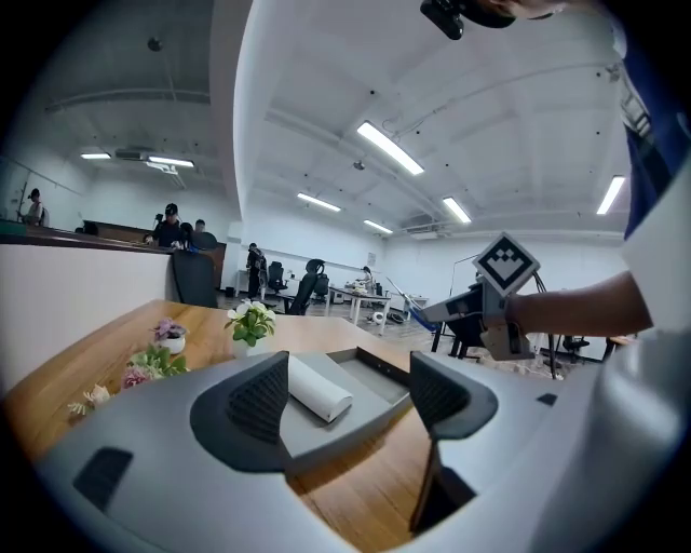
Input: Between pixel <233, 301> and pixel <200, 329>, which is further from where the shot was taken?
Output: Pixel <233, 301> is more distant.
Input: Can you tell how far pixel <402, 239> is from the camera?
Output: Around 6.05 meters.
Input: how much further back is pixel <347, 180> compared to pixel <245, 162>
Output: Around 1.76 meters, I think.
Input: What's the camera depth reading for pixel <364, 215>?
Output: It's roughly 5.68 meters from the lens.
